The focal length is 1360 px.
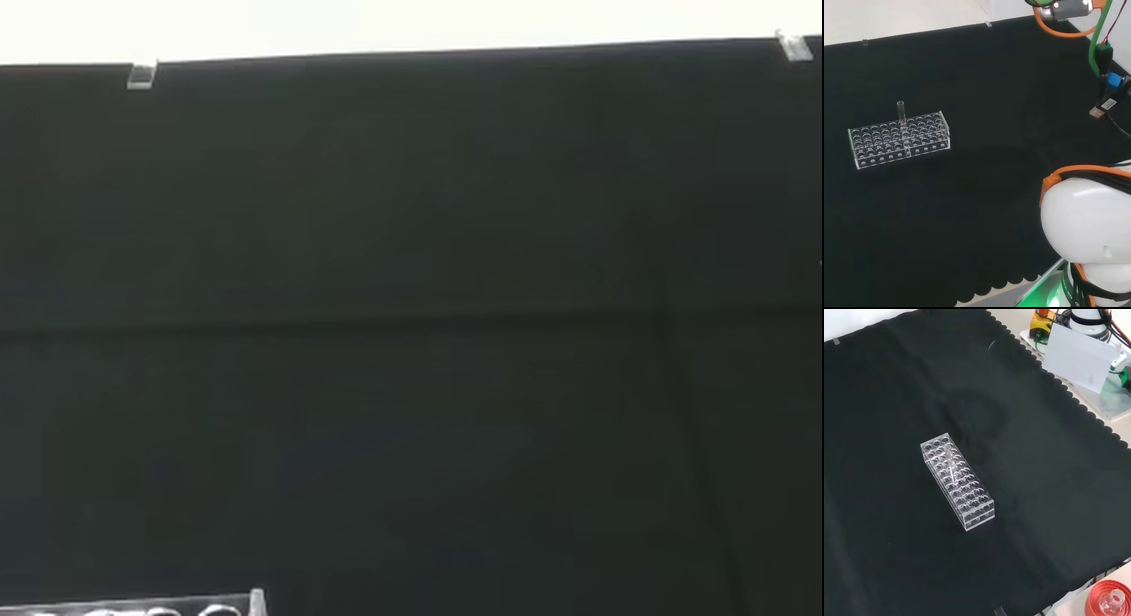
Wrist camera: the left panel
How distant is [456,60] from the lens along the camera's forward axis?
105.9 centimetres

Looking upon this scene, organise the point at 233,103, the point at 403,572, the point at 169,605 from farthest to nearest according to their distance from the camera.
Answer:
the point at 233,103 → the point at 403,572 → the point at 169,605

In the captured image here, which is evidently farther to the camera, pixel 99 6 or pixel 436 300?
pixel 99 6

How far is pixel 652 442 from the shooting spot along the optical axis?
720 mm

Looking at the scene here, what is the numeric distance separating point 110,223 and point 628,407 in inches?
14.34

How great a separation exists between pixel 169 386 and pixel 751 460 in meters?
0.321

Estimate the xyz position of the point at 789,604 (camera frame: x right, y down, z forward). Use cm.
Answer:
(17.8, 13.9, 63.1)

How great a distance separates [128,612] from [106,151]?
19.29 inches

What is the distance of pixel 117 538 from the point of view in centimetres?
67.3

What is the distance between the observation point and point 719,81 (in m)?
1.027

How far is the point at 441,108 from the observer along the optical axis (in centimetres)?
100.5

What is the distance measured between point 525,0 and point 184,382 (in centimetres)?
173.5

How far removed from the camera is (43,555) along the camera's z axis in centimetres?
66.6

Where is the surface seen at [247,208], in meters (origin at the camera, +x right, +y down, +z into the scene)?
(-0.108, -0.065, 0.904)

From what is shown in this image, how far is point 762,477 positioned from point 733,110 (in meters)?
0.377

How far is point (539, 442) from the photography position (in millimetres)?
722

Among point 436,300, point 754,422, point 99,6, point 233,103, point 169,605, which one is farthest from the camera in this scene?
point 99,6

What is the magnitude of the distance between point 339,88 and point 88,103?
7.19 inches

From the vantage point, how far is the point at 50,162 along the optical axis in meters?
0.954

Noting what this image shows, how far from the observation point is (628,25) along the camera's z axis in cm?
230.5

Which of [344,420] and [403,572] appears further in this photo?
[344,420]

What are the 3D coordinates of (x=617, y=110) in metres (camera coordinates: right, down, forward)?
(0.150, -0.143, 0.997)
